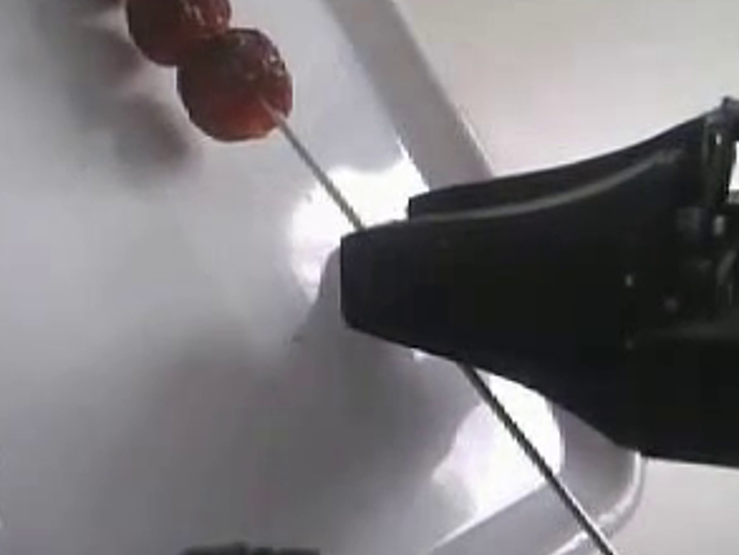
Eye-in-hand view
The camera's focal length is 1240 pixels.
Distance from camera: which is greater, the surface at (x=266, y=520) or the surface at (x=616, y=420)? The surface at (x=266, y=520).
In terms of distance from the camera, does the surface at (x=573, y=377) exceed the surface at (x=553, y=473)? (yes/no) No.
Quick one: depth of the surface at (x=21, y=223)? Answer in millimeters. Write numbers in words. Two hundred fifty millimetres.
Compute the norm of the vector from the surface at (x=46, y=399) to the surface at (x=626, y=314). Answer in millimeters. Write numbers in words. One hundred ten millimetres.
Give me the depth of the surface at (x=626, y=314). Answer in millimeters. Write numbers in words. Two hundred twenty-two millimetres.
Find the real distance, not the image one, between the surface at (x=553, y=473) and the surface at (x=573, y=377). Answer in millimeters. Write numbers in words. Ninety-four millimetres.
is the camera less than 100 millimetres away from the surface at (x=46, y=399)
(yes/no) No.
I'm wondering how far the surface at (x=21, y=223) is from the surface at (x=616, y=420). Answer in millimeters. Write numbers in words. One hundred twenty-three millimetres.
